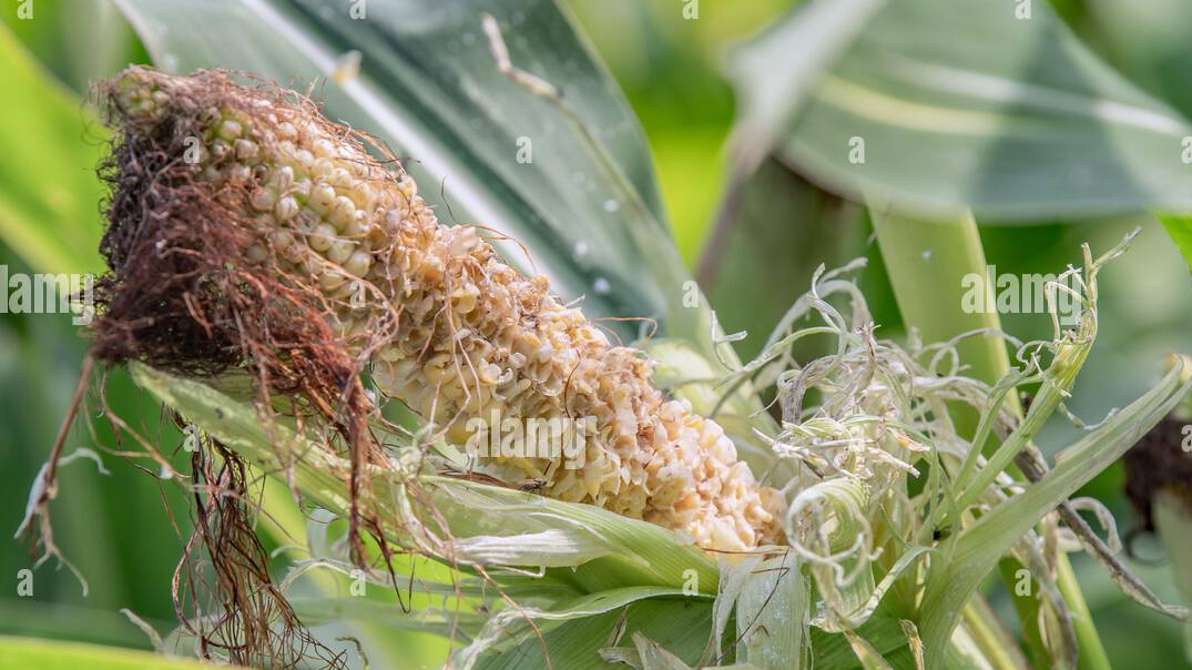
camera-to-corn cob distance (inches) ... 12.1
measured depth of pixel (384,213) (inches) ... 11.9
camera-to-pixel (614,568) distance (inches) ... 13.0
pixel (861,460) depth estimate (inches) ... 13.0
measured depth of pixel (223,520) (inches) ... 13.5
